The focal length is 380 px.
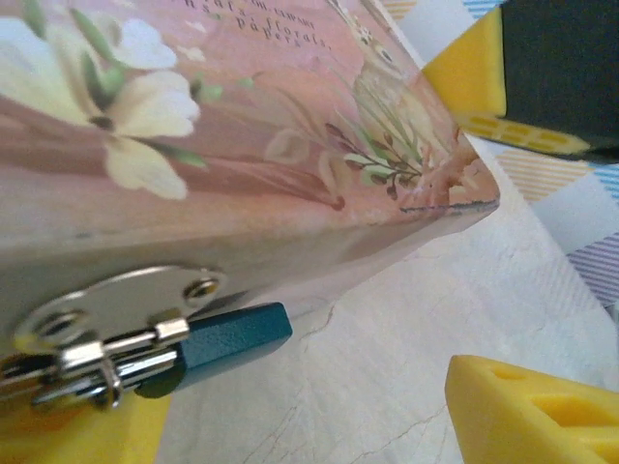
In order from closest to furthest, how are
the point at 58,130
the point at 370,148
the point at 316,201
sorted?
the point at 58,130
the point at 316,201
the point at 370,148

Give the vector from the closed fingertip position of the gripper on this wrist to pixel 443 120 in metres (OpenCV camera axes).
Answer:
(0.047, -0.074, 0.036)

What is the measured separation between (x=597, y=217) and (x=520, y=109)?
0.53 m

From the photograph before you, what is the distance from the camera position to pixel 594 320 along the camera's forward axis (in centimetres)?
43.5

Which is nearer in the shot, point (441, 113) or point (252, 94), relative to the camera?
point (252, 94)

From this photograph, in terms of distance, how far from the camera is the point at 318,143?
0.228ft

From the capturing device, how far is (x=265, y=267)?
0.213 feet

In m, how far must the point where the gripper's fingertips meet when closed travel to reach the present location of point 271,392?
0.05

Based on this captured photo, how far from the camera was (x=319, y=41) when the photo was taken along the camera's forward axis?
0.09 meters

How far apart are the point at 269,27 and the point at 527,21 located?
0.09 meters

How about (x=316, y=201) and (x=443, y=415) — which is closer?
(x=316, y=201)

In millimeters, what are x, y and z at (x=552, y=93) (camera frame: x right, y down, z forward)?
(76, -43, 115)

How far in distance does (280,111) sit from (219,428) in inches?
3.97

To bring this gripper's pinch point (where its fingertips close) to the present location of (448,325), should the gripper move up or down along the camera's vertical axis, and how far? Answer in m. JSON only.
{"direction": "down", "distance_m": 0.022}

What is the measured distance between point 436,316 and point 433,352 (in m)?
0.03

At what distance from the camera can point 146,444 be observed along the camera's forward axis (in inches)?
3.21

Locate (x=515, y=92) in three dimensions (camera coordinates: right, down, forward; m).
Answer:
(0.067, -0.045, 0.119)

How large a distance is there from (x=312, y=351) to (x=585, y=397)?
0.10m

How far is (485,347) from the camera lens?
0.25m

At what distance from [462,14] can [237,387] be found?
62.4 centimetres

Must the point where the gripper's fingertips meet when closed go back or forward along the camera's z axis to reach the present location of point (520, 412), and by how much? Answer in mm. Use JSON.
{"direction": "back", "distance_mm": 29}

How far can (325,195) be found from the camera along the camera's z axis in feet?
0.21

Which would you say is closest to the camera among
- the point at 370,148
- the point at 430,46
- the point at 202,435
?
the point at 370,148

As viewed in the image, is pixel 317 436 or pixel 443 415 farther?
pixel 443 415

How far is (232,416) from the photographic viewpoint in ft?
0.41

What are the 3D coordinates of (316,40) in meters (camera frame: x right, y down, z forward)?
(0.003, -0.047, 0.092)

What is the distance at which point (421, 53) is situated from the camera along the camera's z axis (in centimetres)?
60.5
